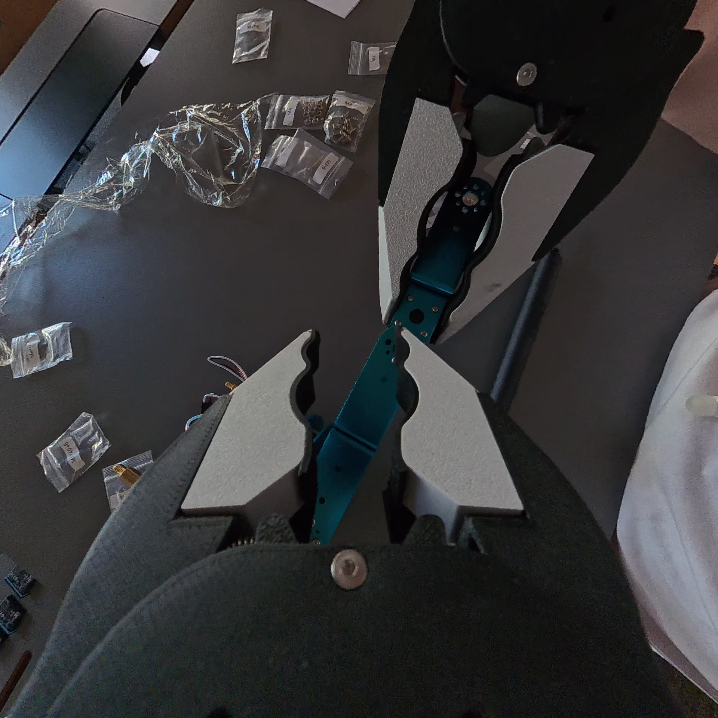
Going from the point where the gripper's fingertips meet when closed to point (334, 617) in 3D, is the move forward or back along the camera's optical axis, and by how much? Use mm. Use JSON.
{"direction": "back", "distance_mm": 108}

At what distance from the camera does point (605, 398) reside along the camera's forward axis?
226mm

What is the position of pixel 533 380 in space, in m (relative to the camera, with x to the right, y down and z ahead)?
(0.136, 0.017, 0.234)

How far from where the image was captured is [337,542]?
0.747ft

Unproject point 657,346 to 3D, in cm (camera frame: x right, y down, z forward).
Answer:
(22.7, -1.0, 22.9)

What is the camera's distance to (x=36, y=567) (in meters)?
0.247

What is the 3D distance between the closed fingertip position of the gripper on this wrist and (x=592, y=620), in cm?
12.5

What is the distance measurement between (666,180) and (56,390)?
1.839ft

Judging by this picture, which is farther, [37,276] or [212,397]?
[37,276]

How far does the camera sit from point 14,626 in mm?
582

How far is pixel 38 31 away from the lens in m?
0.366

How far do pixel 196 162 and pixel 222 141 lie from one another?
1.31 inches

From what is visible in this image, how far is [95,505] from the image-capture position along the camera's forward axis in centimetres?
25.1

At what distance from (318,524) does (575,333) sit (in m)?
0.233

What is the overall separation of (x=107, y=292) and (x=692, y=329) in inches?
19.12

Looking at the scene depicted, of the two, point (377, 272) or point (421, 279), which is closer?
point (421, 279)

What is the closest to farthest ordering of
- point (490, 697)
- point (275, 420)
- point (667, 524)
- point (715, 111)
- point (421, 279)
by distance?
point (490, 697)
point (275, 420)
point (421, 279)
point (667, 524)
point (715, 111)

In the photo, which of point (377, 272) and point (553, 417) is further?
point (377, 272)

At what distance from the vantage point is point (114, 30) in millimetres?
353

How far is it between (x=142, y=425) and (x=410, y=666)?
0.964ft

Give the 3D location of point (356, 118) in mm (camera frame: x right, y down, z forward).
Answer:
(-3, -233, 292)

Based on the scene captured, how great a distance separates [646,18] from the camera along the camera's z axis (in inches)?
3.50

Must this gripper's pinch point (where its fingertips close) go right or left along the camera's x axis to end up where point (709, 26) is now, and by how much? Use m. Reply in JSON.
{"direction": "right", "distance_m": 0.174}

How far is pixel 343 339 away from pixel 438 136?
0.161 m

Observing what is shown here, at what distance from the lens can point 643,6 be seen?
0.088m

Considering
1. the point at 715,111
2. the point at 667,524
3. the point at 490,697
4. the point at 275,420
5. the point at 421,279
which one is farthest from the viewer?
the point at 715,111

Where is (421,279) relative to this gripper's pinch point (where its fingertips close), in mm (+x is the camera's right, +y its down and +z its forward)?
(33, -28, 6)
